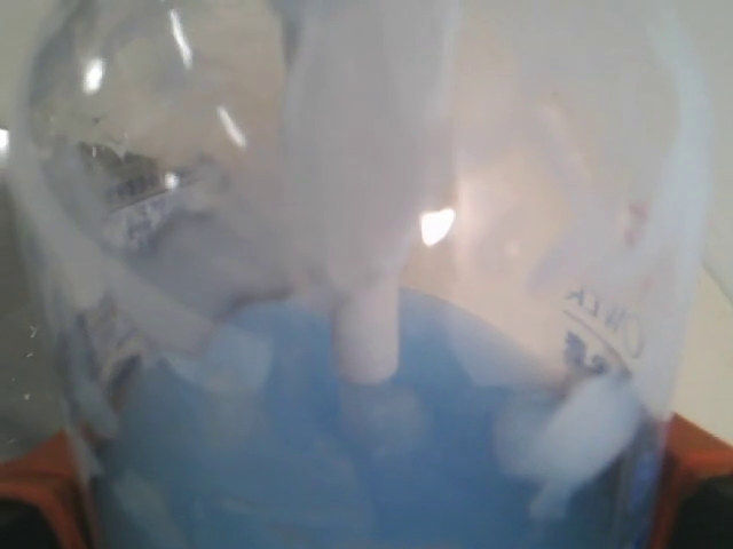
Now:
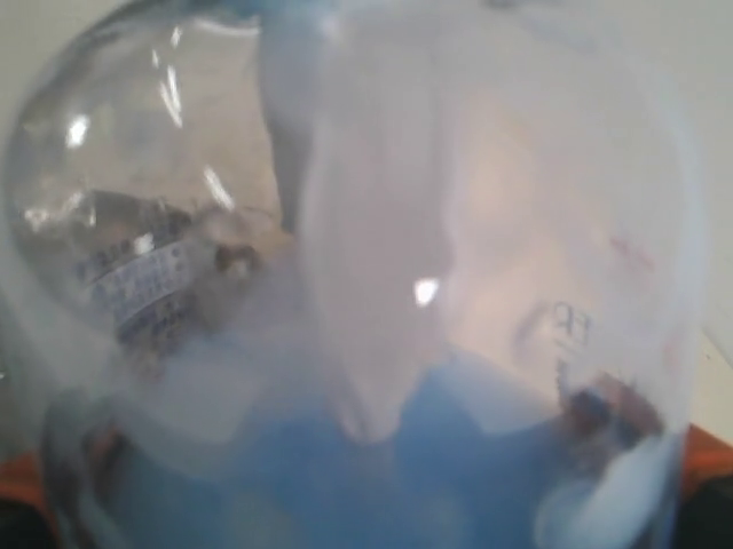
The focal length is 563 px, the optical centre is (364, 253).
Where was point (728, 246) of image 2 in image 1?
[715, 165]
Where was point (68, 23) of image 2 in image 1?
out of view
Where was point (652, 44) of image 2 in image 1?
out of view
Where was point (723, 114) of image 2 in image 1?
[713, 24]
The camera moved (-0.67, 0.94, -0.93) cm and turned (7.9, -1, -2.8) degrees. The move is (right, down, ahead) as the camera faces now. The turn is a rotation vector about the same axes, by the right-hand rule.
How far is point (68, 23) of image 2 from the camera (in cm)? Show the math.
In image 1: out of view, so can't triangulate
Estimated depth ≈ 43.1 cm
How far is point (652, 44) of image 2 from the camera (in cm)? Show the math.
In image 1: out of view, so can't triangulate
Estimated depth ≈ 42.3 cm
